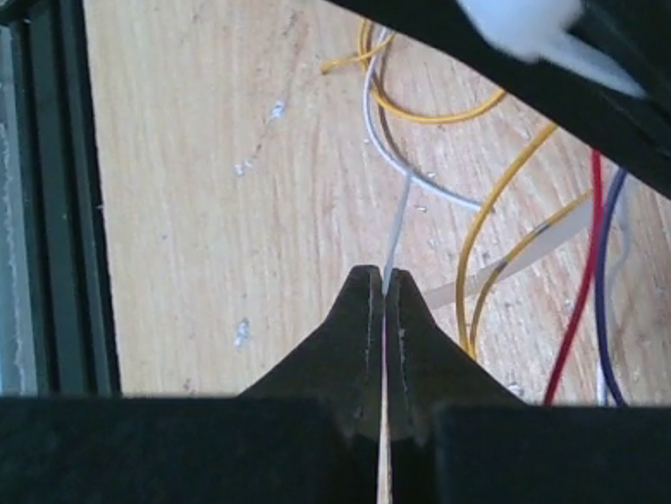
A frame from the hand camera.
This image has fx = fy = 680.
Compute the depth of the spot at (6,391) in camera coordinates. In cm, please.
36.3 cm
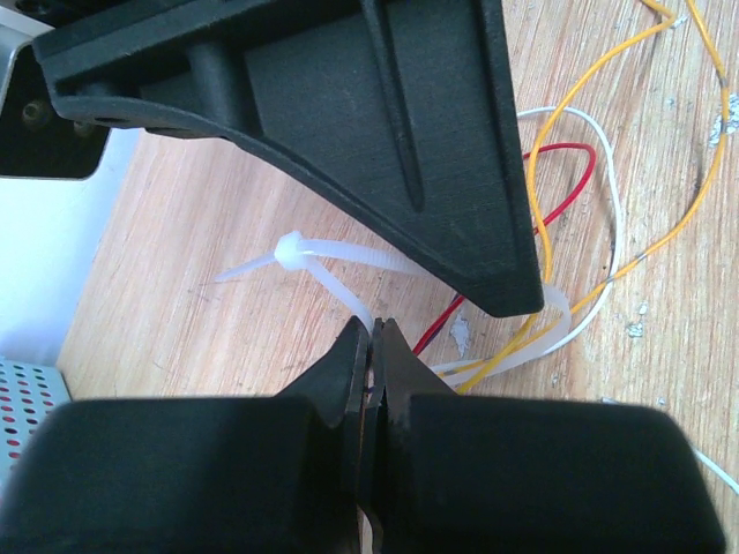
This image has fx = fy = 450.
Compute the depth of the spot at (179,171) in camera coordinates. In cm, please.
40.5 cm
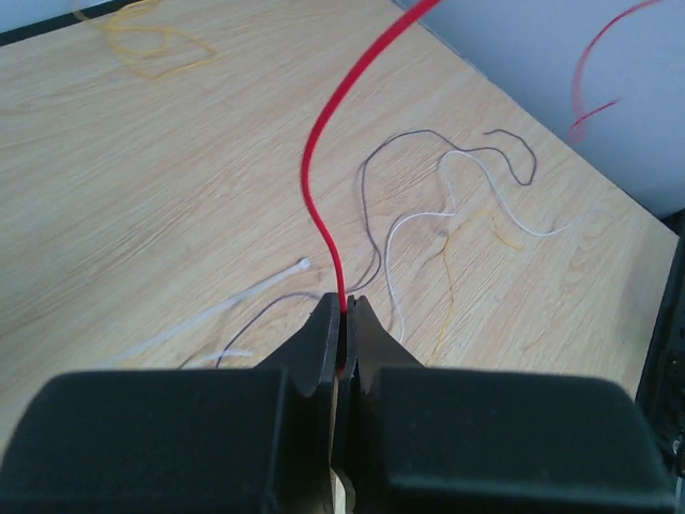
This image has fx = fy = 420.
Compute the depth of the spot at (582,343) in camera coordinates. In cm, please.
45.5 cm
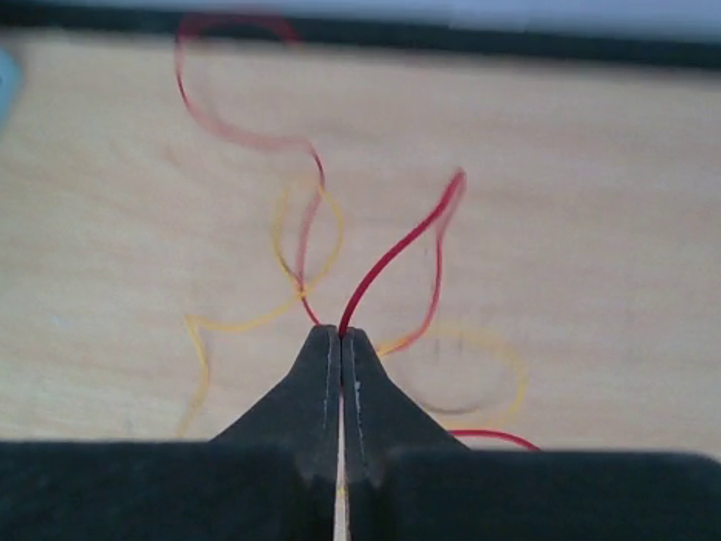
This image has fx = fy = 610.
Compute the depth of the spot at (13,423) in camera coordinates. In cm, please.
32.9 cm
